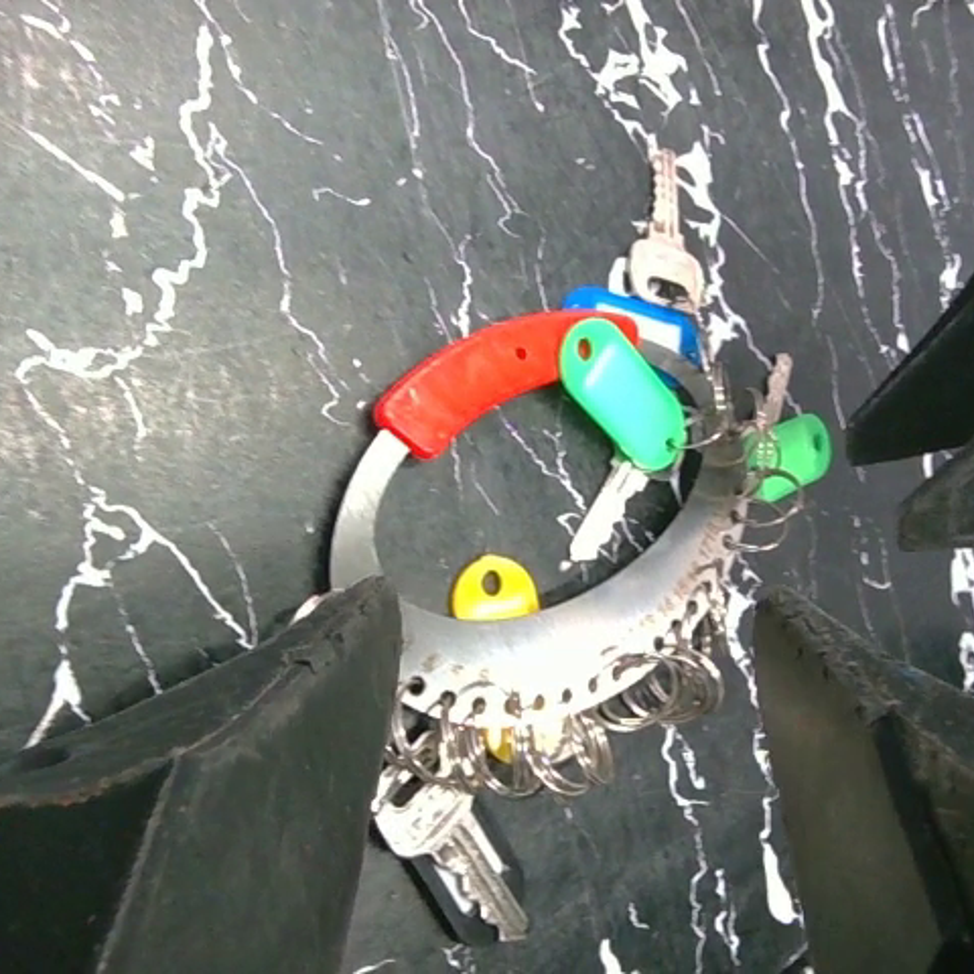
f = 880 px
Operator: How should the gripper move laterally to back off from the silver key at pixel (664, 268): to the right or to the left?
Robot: left
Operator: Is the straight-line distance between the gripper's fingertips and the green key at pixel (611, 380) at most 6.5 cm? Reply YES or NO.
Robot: NO.
